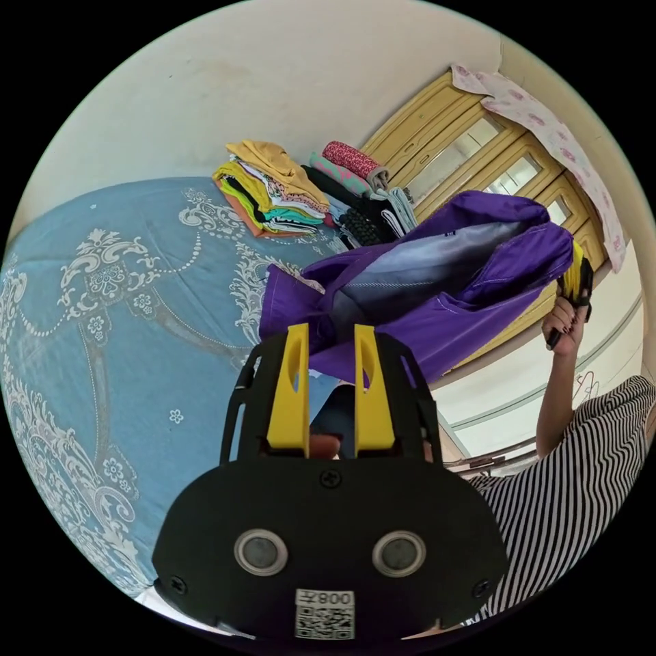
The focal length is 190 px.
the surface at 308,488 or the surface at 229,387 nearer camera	The surface at 308,488.
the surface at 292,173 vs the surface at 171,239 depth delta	67 millimetres.
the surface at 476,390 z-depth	1522 millimetres.
